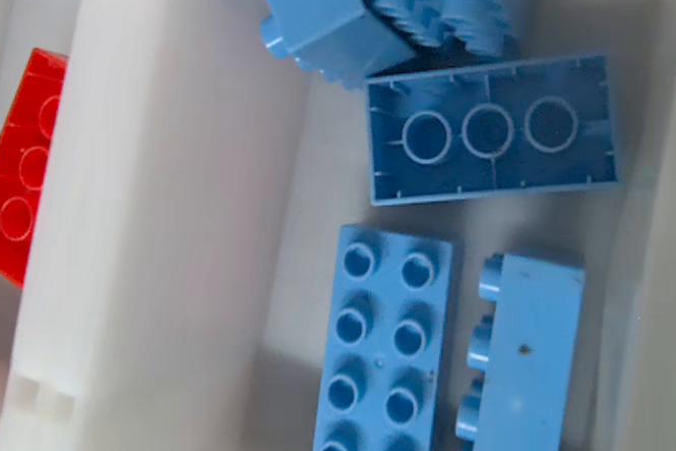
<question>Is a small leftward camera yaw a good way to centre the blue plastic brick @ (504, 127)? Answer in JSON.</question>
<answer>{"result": "no"}</answer>
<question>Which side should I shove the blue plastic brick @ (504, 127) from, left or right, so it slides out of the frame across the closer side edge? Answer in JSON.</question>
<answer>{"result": "left"}</answer>
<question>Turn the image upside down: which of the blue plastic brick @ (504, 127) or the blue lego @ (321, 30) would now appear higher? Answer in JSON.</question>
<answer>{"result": "the blue plastic brick"}</answer>
